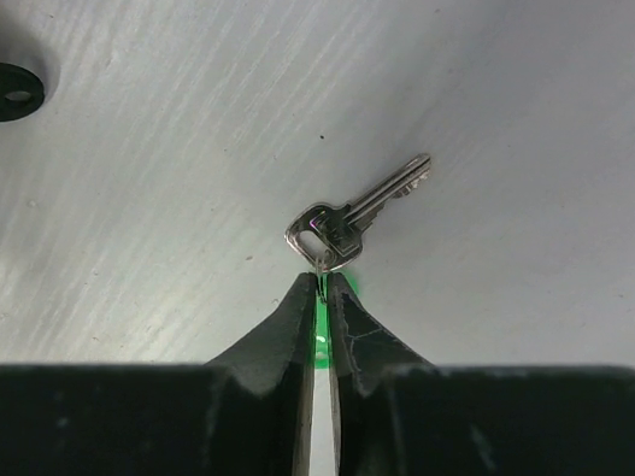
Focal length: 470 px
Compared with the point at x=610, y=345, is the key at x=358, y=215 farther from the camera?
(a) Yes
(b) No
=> (b) No
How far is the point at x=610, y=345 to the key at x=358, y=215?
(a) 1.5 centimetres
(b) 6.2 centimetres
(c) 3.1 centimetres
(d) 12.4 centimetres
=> (d) 12.4 centimetres
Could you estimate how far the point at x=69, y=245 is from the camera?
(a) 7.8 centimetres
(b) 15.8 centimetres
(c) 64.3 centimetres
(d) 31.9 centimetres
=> (b) 15.8 centimetres
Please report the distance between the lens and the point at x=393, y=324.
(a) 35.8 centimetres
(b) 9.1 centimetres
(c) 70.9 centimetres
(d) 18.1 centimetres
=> (d) 18.1 centimetres
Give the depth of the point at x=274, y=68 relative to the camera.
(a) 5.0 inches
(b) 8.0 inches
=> (a) 5.0 inches
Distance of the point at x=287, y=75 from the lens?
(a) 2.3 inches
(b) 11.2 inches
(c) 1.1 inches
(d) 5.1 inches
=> (d) 5.1 inches
